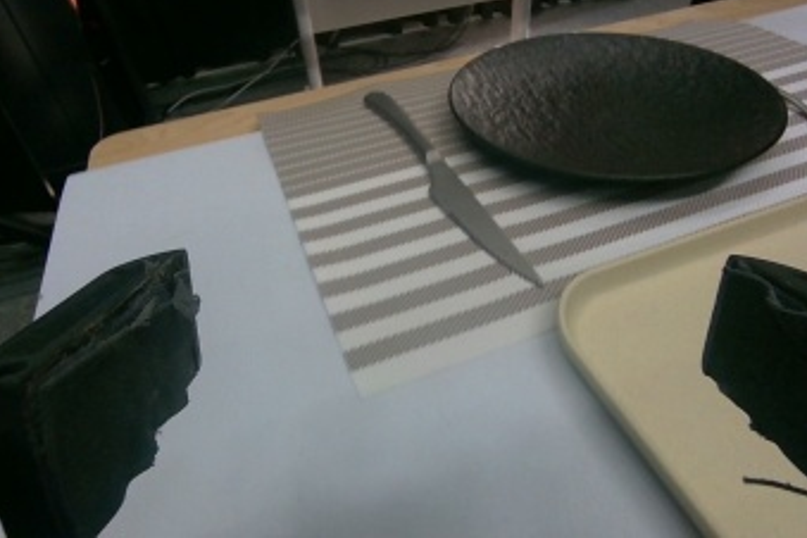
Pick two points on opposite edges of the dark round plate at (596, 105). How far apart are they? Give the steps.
Actual span ≈ 20.3 cm
Edges: (451, 107), (784, 107)
Apparent span = 784 − 451 = 333 px
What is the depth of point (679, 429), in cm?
18.6
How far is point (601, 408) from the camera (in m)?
0.199
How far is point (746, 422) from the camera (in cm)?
18.7
